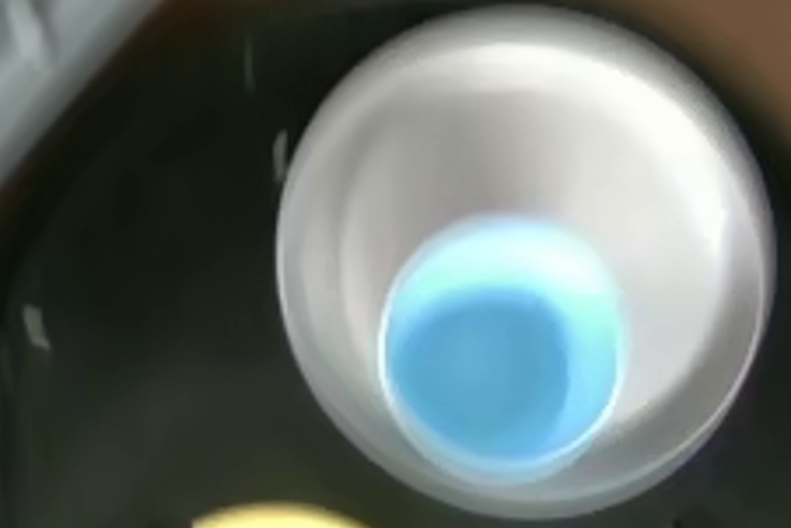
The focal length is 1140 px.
| estimated width of the light-blue cup near (505, 319) (meters) | 0.095 |
| the light-blue cup near (505, 319) z-depth (meters) | 0.443 |
| estimated 3D distance, the round tray near (131, 414) to the light-blue cup near (505, 319) (meters) | 0.146 |
